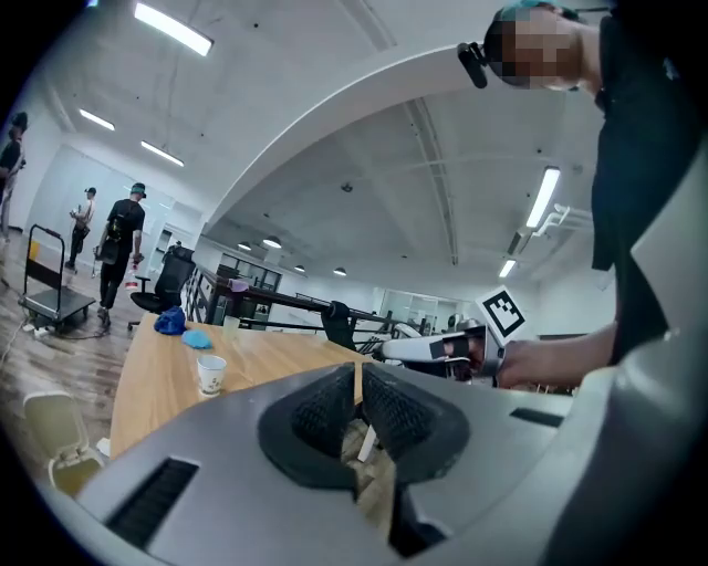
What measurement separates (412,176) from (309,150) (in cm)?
184.6

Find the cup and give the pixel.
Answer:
(209, 375)

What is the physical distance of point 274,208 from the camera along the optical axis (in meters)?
4.447

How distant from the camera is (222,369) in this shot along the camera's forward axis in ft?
1.031

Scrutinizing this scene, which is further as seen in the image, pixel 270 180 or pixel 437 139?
pixel 270 180

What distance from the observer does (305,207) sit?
4134 mm

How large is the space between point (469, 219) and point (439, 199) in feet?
3.180

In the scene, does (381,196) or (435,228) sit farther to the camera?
(435,228)

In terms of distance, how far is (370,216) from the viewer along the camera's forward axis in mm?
4024

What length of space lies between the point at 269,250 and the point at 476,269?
7.831 metres

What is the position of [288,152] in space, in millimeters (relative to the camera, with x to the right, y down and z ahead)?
(-599, -1134, 1177)

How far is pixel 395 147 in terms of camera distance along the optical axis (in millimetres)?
2075

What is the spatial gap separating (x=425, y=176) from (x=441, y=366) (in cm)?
313.7

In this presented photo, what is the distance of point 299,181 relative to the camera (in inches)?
127.61

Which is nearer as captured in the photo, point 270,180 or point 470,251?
point 270,180

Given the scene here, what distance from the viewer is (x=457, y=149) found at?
66.71 inches

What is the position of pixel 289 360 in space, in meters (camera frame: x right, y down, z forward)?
(-0.315, 0.370, 0.704)

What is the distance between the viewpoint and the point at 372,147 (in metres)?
2.174
